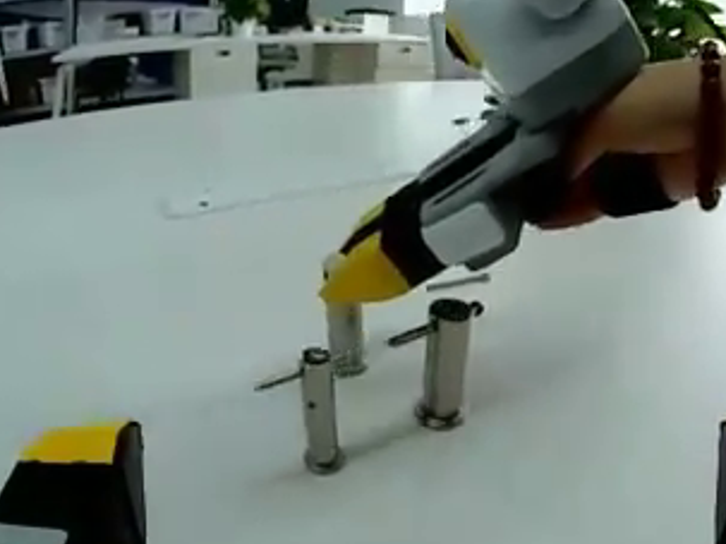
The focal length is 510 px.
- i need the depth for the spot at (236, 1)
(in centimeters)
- Around 302.0 centimeters
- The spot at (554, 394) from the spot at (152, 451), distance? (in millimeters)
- Around 212 millimeters
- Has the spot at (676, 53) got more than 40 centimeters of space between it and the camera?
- Yes
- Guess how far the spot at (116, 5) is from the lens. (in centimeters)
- Around 413.6 centimeters
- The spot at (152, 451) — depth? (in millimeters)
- Around 222 millimeters
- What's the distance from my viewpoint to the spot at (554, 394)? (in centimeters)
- Around 26.2 centimeters
